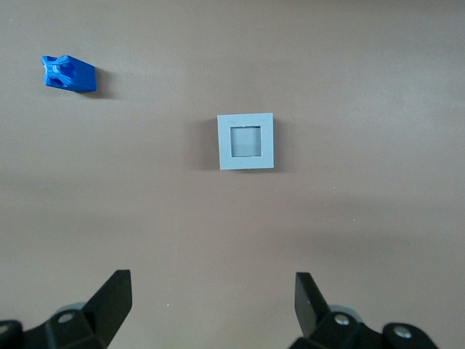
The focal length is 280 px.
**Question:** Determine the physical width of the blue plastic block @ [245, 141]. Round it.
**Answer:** 9 cm.

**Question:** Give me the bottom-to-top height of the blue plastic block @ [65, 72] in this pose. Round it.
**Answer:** 9 cm.

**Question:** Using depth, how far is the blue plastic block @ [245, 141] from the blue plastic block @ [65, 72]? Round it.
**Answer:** 31 cm.

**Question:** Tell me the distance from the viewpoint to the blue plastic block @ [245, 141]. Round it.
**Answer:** 46 cm.

